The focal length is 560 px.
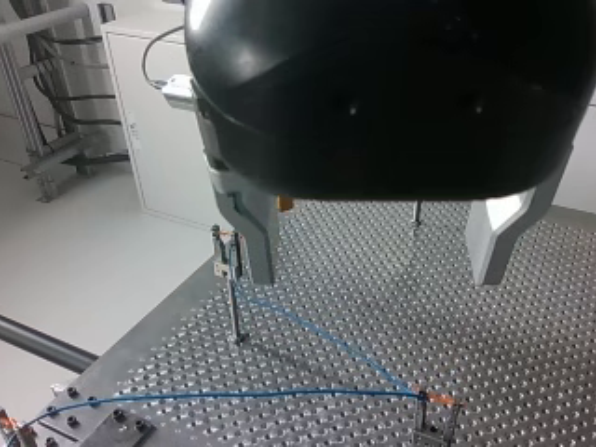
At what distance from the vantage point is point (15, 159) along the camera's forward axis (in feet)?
8.824

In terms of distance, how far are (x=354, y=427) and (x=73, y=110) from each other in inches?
83.42

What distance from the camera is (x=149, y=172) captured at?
2.131 m

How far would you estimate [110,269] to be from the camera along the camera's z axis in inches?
78.21

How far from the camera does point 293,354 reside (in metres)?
0.696

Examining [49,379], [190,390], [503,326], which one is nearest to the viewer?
[190,390]

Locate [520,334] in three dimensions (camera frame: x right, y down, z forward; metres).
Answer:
(0.285, 0.142, 0.709)

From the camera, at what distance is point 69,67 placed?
7.425 ft

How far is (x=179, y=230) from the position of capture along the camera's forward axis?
217.7cm

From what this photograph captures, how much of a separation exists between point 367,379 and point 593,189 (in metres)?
0.996

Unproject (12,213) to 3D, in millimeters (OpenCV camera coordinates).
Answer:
(-1121, -39, 2308)

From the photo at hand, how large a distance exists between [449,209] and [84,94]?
1.833 metres

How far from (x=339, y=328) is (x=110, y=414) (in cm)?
28.6

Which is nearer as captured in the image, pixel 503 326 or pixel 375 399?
pixel 375 399

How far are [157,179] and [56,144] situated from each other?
0.524 meters

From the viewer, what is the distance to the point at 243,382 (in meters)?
0.661

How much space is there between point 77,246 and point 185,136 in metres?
0.582

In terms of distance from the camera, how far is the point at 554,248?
0.866 m

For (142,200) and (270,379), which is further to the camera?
(142,200)

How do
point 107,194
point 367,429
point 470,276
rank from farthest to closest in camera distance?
point 107,194 > point 470,276 > point 367,429

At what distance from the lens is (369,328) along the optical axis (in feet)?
2.388

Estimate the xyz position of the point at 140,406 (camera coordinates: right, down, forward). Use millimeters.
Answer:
(-175, 205, 642)

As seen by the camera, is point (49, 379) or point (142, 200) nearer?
point (49, 379)
